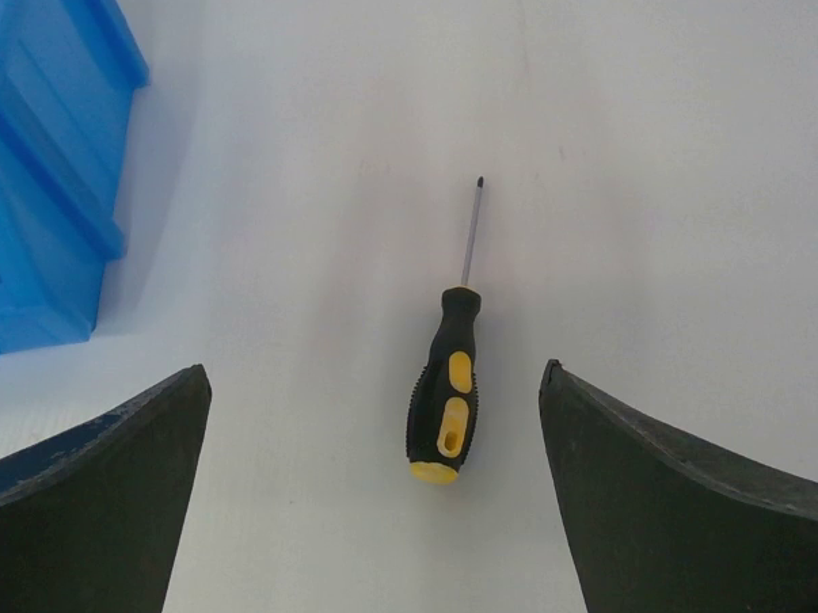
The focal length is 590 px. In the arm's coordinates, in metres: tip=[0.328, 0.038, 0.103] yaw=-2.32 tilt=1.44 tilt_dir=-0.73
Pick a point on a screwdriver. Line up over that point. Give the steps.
Screwdriver: at (442, 404)
Spot straight below the gripper: (403, 485)
Gap right in the image ≈ 0.018 m
Gap up in the image ≈ 0.023 m
Image right, in the arm's axes = (cos(yaw), sin(yaw)) = (cos(-2.32), sin(-2.32)) = (-0.681, -0.732)
Image up, in the arm's axes = (-sin(yaw), cos(yaw)) = (0.732, -0.681)
Move = gap right * image right + gap up * image up = 0.018 * (-0.681, -0.732) + 0.023 * (0.732, -0.681) = (0.005, -0.029) m
Target = tip + move = (0.328, 0.038) + (0.005, -0.029) = (0.333, 0.009) m
Length of the move = sqrt(0.005^2 + (-0.029)^2) = 0.029 m
Lined up before the move (within 0.02 m)? 0.029 >= 0.02, so no
